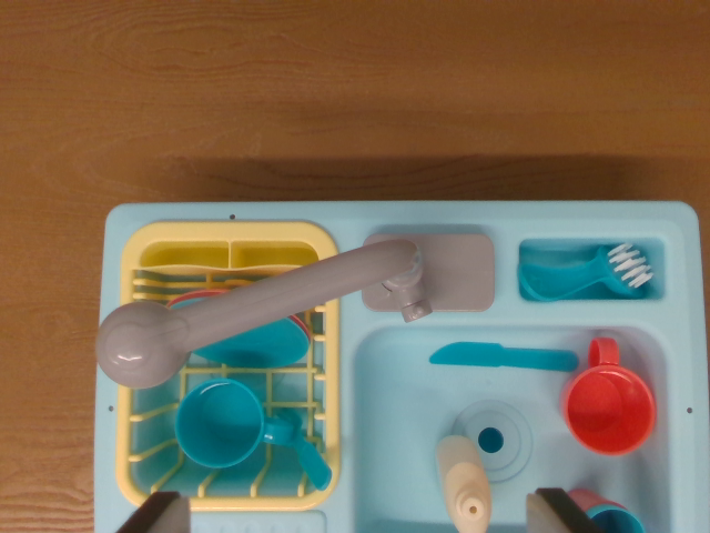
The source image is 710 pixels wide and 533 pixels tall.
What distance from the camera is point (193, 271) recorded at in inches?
18.30

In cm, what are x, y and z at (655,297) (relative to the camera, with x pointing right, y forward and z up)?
(19.4, 44.9, -1.5)

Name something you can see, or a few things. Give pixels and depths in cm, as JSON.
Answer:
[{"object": "cream detergent bottle", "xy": [463, 482], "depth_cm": 39.9}, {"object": "pale blue sink", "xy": [367, 468], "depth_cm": 49.5}]

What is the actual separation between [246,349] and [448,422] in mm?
157

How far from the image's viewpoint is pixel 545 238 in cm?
44.5

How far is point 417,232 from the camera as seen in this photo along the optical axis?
445mm

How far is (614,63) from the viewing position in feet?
1.811

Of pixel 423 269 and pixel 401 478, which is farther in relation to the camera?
pixel 401 478

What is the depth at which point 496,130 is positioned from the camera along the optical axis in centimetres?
55.2

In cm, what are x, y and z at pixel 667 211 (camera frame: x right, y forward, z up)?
(20.0, 44.3, 4.0)

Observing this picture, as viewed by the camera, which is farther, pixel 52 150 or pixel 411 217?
pixel 52 150

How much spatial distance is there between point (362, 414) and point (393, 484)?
0.060 m

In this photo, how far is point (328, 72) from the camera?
0.563 metres

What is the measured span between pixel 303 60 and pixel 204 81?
0.277 ft

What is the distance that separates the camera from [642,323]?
439mm

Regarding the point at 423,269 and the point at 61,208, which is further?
the point at 61,208

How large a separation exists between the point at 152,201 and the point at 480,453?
0.330m

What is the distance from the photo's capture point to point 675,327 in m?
0.438
